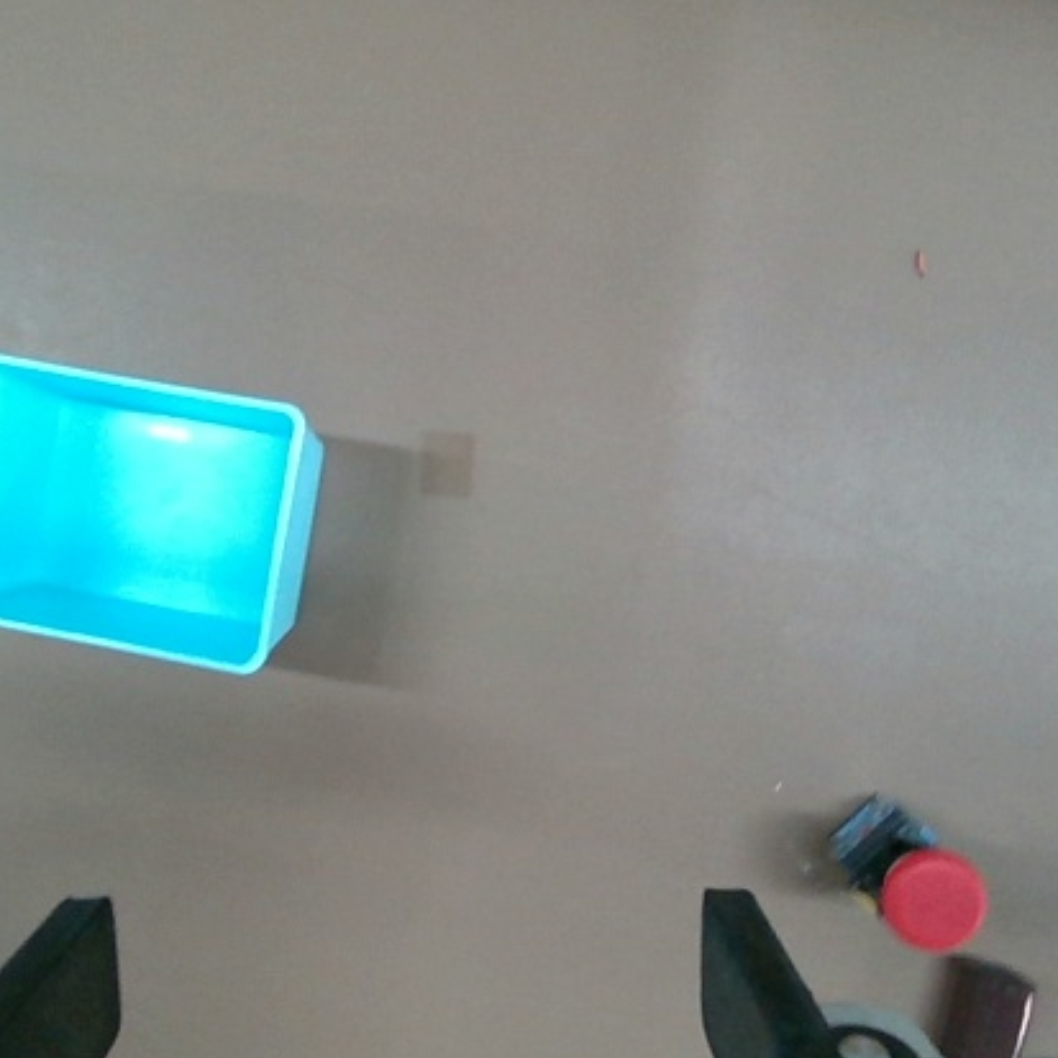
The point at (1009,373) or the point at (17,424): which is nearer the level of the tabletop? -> point at (1009,373)
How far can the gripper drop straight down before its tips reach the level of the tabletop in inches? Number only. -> 11.7
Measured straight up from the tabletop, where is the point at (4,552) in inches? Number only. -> 1.1
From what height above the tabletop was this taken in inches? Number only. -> 18.1
